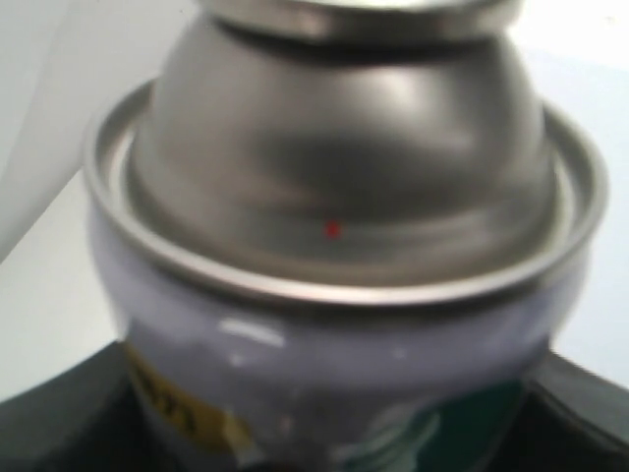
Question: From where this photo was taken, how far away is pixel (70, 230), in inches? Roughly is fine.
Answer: 14

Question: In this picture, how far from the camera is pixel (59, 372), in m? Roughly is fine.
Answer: 0.29

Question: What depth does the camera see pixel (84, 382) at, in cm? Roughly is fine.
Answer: 8

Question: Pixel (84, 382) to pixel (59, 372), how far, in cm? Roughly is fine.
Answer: 25

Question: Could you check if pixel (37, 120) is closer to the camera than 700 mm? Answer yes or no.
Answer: Yes.

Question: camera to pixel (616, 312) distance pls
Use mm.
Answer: 218

